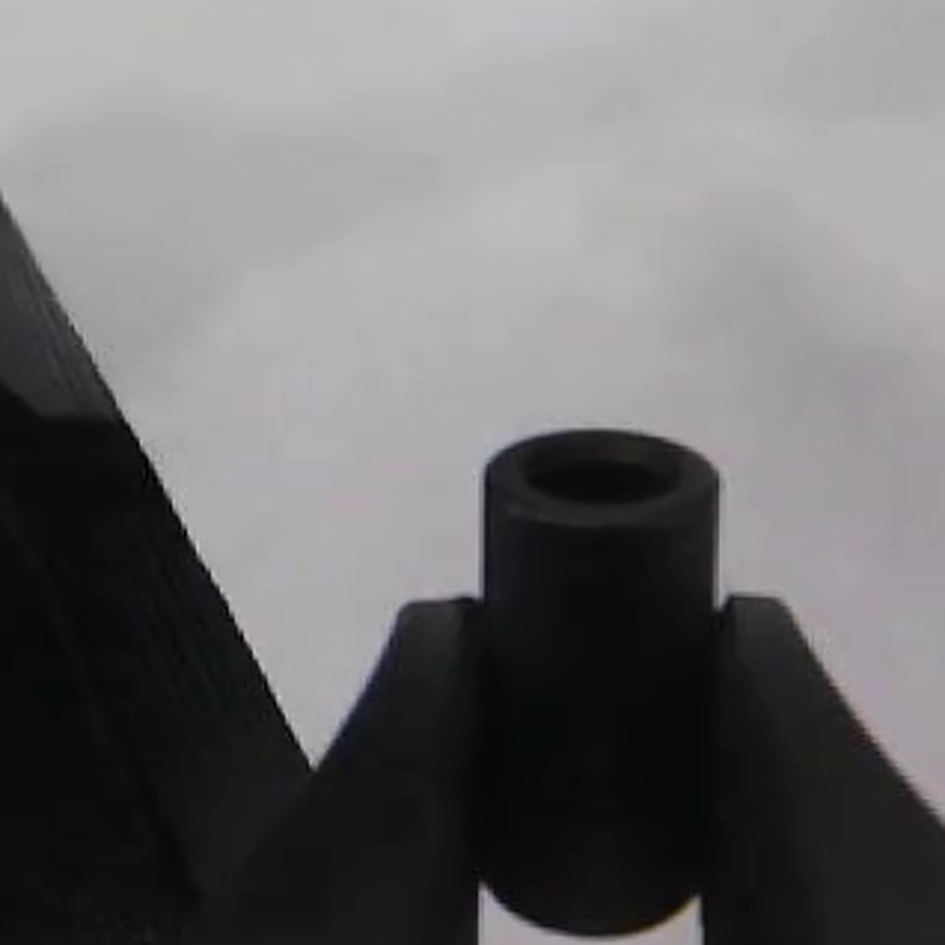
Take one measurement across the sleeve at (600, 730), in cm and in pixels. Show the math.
Physical span ≈ 3.8 cm
Opposite edges: (600, 429), (600, 937)
Span in the image = 937 - 429 = 508 px
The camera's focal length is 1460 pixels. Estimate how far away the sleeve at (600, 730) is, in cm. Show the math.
Depth = focal length · physical span / span in the image = 1460 · 3.8 / 508 = 10.9 cm
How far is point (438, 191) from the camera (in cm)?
45.8
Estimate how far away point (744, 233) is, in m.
0.415
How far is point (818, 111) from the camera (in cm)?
42.3
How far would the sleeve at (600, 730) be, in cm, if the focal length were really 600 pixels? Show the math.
Depth = focal length · physical span / span in the image = 600 · 3.8 / 508 = 4.5 cm
